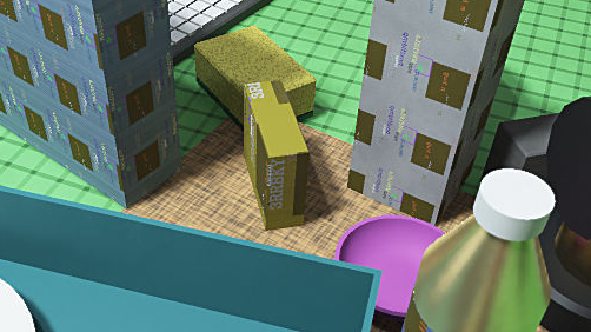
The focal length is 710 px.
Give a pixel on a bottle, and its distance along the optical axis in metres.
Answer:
(470, 318), 0.314 metres

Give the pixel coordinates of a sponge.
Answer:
[250,65]

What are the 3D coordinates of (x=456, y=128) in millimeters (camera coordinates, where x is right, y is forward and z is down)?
(105, 473, -24)

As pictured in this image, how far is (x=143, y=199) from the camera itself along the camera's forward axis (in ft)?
1.77

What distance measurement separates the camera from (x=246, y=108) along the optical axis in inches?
21.06

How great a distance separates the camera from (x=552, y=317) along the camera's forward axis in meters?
0.46

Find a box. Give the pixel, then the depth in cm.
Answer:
(437, 54), 45.0 cm

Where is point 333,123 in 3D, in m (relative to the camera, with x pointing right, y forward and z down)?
(0.033, 0.625, -0.037)

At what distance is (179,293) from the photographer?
1.502 ft

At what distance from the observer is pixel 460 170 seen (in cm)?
53.3

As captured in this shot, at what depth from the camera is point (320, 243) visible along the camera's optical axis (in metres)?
0.52

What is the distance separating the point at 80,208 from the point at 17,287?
90 millimetres

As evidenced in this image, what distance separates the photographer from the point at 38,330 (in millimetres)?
442

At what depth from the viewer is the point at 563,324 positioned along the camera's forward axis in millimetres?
452
